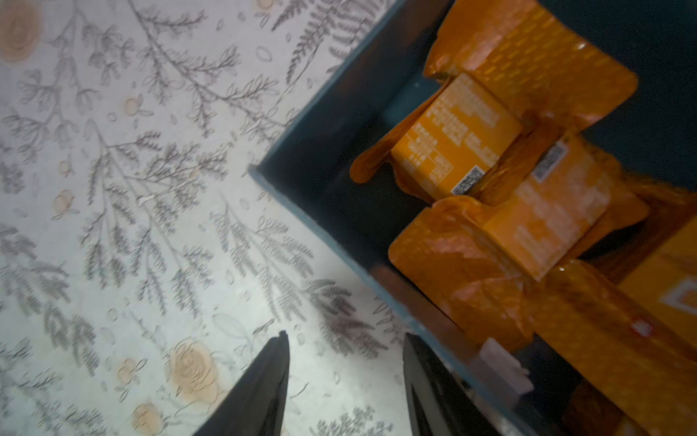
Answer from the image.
Operator: Check: the grey floral-print table cover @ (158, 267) lies to the left of the end effector?
Robot: yes
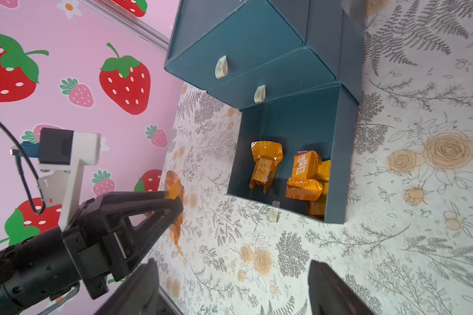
Operator: Check: the grey floral-print table cover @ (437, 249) lies to the left of the end effector?
Robot: no
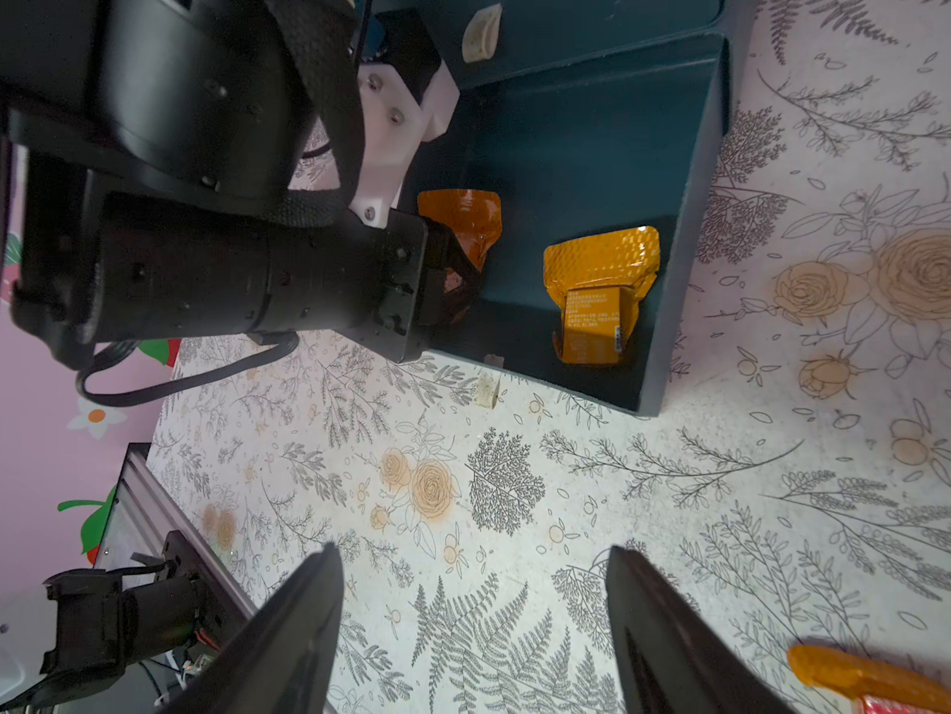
Operator: Check: the grey floral-print table cover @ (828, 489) lies to the left of the end effector?
Robot: no
